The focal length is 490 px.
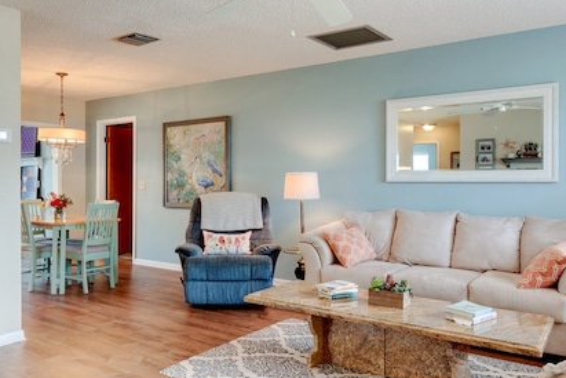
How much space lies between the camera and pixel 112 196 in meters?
7.48

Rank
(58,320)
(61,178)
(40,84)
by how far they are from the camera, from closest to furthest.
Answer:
1. (58,320)
2. (40,84)
3. (61,178)

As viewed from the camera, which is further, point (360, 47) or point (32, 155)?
point (32, 155)

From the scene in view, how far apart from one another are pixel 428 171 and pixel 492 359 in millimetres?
1861

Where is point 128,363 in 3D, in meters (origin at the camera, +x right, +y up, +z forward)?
(-1.01, -1.13, 3.12)

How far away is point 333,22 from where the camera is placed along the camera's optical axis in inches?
109

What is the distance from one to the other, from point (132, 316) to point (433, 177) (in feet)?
9.94

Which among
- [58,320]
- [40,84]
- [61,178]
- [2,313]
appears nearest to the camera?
[2,313]

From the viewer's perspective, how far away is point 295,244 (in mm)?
5551

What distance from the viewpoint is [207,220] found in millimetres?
5100

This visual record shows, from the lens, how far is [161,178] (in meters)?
6.59

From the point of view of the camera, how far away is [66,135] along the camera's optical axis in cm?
558

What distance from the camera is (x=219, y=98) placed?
20.0 ft

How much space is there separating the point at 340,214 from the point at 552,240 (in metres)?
1.96

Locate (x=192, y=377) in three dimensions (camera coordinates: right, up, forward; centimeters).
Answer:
(-55, -113, 292)

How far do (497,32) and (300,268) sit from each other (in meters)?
2.81

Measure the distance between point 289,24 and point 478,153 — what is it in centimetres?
205

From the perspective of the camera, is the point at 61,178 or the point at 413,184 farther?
the point at 61,178

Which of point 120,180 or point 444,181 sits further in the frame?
point 120,180

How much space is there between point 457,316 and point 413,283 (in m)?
1.12

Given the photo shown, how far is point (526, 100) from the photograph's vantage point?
4.29 metres

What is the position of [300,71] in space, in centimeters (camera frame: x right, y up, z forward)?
(19, 132, 547)

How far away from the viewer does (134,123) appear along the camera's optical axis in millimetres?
6831
